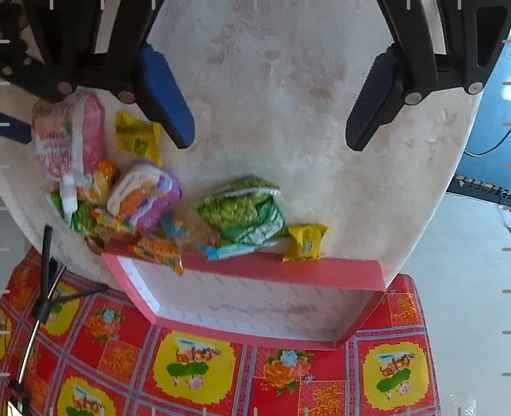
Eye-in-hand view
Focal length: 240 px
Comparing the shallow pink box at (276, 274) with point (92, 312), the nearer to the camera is the shallow pink box at (276, 274).
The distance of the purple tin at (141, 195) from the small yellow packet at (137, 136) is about five centimetres.
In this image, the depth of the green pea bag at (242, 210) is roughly fifteen centimetres.
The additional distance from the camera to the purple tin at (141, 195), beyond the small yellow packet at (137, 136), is three centimetres.
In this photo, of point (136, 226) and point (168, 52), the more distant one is point (136, 226).
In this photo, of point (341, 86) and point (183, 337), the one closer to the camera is point (341, 86).
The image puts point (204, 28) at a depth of ten centimetres.
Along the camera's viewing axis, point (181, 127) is ten centimetres out.
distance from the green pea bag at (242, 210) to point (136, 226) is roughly ten centimetres
